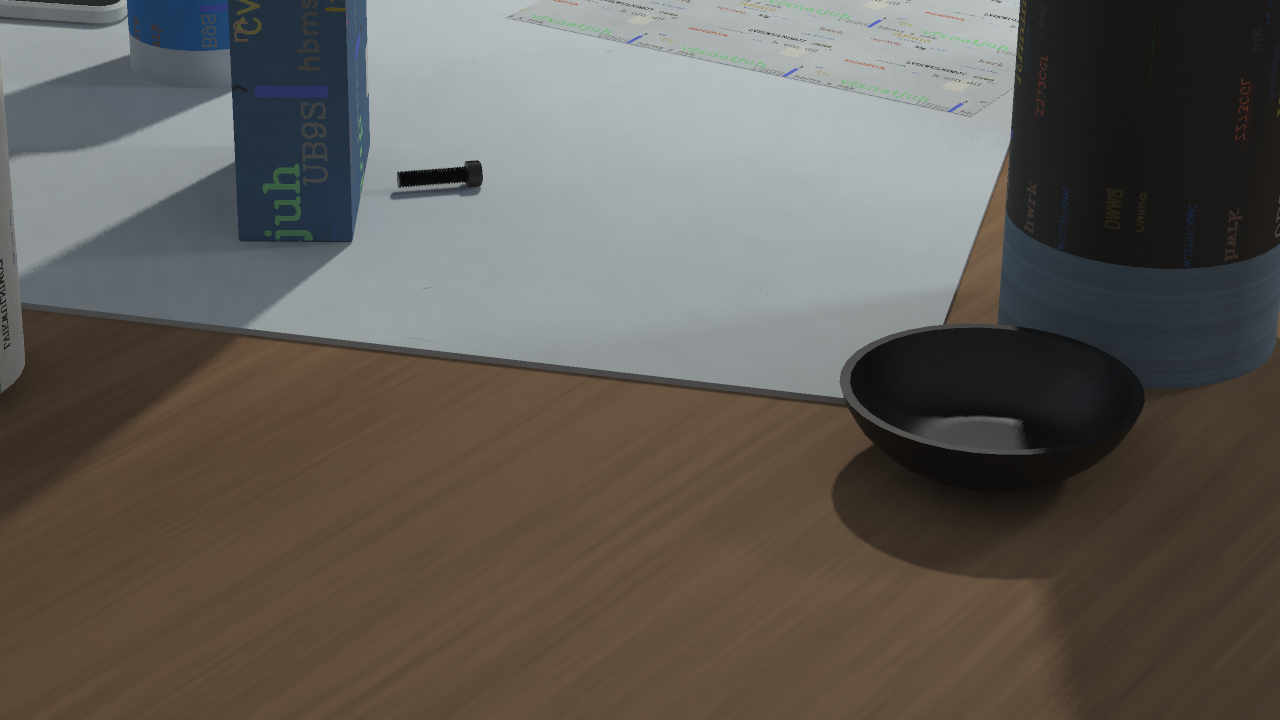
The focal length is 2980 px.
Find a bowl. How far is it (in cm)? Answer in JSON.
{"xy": [991, 404], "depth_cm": 89.0}
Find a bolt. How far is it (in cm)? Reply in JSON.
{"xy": [443, 176], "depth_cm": 104.6}
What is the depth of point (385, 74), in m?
1.157
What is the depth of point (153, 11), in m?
1.131
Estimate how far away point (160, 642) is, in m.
0.769
